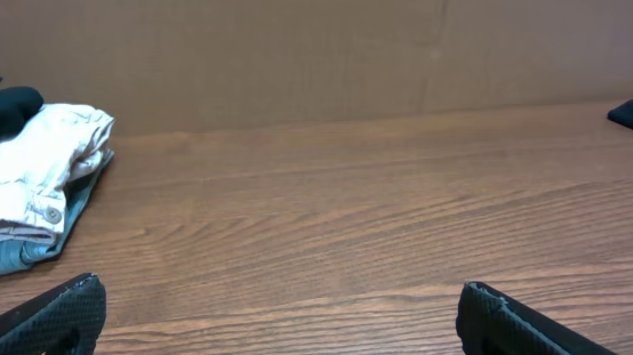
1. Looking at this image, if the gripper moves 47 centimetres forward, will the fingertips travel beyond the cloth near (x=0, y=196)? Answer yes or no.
Yes.
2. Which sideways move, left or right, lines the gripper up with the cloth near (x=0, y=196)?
left
